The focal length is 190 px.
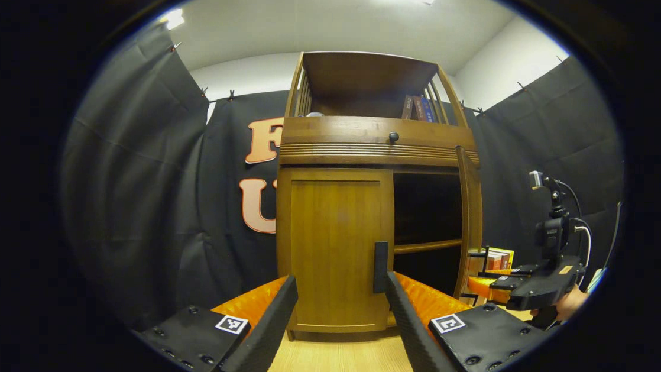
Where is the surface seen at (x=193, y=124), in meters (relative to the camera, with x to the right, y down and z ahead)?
(-0.852, -0.433, 0.880)

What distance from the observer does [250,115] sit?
1.070 metres

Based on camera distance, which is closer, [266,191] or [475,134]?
[266,191]

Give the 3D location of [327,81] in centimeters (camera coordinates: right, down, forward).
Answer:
(-2.4, -59.1, 80.9)

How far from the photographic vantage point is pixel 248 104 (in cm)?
110.2

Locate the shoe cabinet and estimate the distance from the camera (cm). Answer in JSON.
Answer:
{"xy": [377, 146], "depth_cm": 46.9}

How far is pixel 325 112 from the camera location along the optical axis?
0.927 metres

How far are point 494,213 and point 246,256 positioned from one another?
1.703 metres

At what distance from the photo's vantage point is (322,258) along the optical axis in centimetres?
43.4

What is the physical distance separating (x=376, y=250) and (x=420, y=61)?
0.894 metres

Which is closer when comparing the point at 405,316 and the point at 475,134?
the point at 405,316

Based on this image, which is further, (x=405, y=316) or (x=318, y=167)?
(x=318, y=167)

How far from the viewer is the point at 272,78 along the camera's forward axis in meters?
1.758

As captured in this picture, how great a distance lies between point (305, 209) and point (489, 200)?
1311 mm

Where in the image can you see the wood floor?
(342,365)

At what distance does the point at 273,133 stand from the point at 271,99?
0.342m

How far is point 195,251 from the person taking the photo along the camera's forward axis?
2.558 feet

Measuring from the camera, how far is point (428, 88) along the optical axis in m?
0.736

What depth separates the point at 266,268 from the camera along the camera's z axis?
93.0cm
